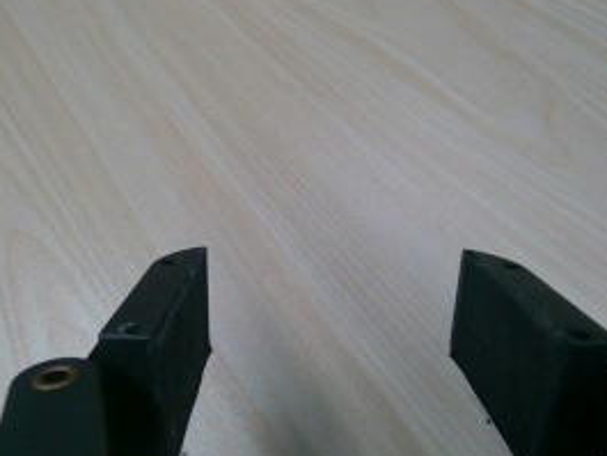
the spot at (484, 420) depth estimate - 0.12 m
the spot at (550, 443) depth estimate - 0.07 m
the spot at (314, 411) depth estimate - 0.13 m
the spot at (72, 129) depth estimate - 0.19 m
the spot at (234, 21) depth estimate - 0.22 m
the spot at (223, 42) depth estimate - 0.22 m
